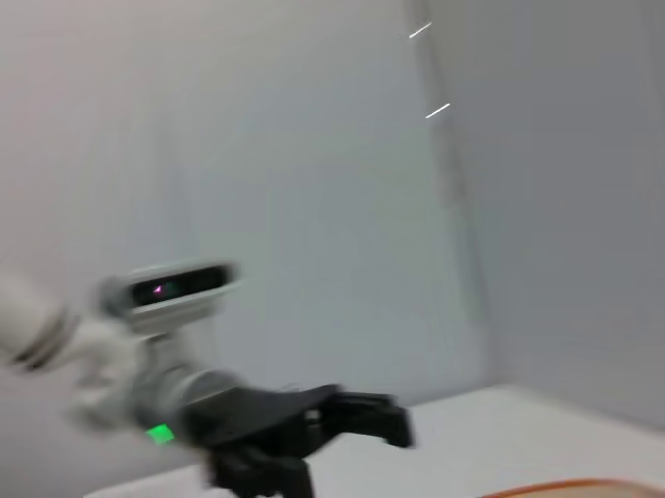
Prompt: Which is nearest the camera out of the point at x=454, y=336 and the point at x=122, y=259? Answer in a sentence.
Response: The point at x=122, y=259 sits closer.

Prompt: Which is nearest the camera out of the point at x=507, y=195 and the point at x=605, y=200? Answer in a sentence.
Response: The point at x=605, y=200 sits closer.

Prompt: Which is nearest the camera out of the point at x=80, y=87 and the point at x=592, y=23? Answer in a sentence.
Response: The point at x=592, y=23 sits closer.

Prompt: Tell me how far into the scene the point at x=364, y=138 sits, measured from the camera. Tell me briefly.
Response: Somewhere near 913 millimeters.

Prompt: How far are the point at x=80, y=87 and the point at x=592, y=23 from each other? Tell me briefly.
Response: Just about 605 millimeters.

